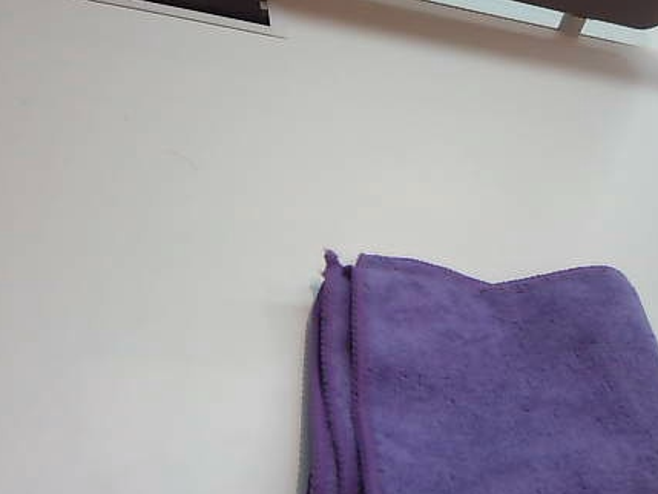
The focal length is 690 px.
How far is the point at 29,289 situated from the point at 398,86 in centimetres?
30.5

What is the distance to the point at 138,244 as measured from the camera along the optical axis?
30.8cm

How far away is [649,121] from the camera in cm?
55.9

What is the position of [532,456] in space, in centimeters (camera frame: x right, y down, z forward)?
(6.7, 7.0, 22.4)

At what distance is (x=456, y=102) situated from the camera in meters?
0.503

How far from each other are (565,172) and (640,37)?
1.276 feet

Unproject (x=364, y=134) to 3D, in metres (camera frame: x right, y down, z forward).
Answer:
(0.022, -0.070, 0.432)

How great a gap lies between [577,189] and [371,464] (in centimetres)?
28.9

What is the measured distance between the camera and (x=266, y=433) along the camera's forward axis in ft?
0.801

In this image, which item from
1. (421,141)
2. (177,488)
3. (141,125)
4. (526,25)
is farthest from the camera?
(526,25)

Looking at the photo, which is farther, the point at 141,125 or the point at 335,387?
the point at 141,125

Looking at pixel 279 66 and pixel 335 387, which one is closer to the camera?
pixel 335 387

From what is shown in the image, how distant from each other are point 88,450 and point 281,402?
0.066 m

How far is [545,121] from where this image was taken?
51.0 centimetres

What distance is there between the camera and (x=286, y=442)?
9.54 inches

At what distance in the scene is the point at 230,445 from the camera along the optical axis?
0.779 feet

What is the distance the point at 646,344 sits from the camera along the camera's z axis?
0.892ft
